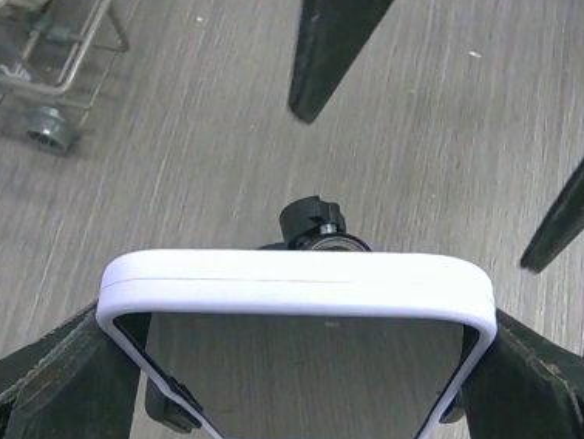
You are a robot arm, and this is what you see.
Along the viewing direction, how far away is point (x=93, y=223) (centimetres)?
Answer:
38.3 cm.
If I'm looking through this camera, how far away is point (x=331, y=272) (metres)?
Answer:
0.105 m.
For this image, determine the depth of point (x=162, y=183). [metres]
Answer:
0.391 m.
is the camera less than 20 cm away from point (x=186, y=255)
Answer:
Yes.
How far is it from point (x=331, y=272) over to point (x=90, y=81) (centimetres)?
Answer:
35.4 cm.
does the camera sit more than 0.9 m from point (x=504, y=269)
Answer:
No.
